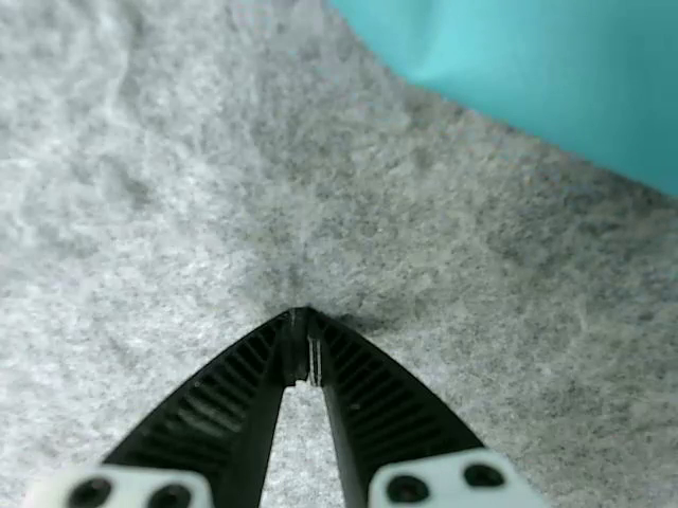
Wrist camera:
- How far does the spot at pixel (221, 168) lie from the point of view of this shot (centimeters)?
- 11.5 centimeters.
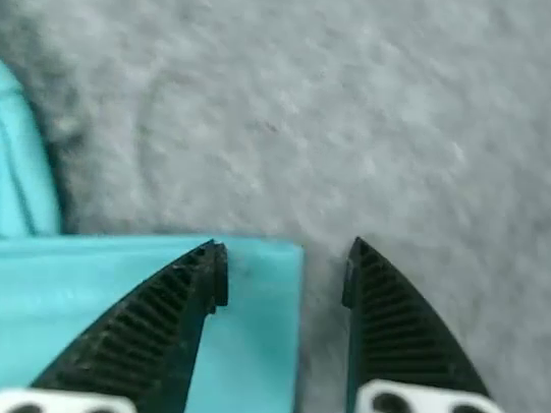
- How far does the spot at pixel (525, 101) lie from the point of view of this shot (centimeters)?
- 12.7 centimeters.
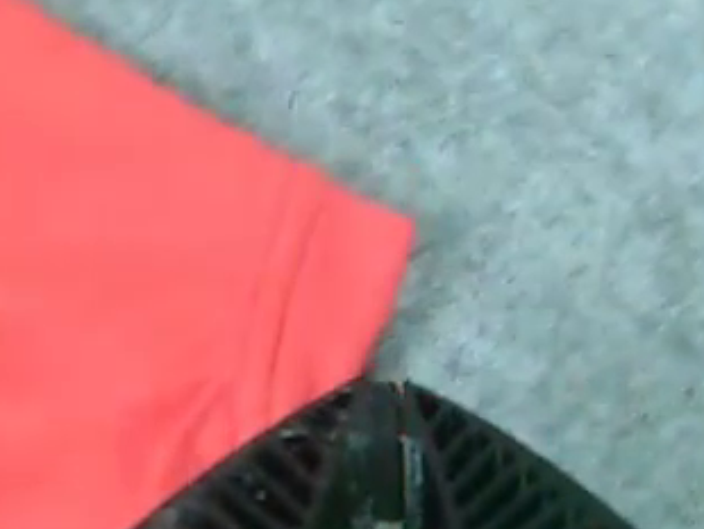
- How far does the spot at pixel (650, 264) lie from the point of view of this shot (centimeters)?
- 24.1 centimeters.
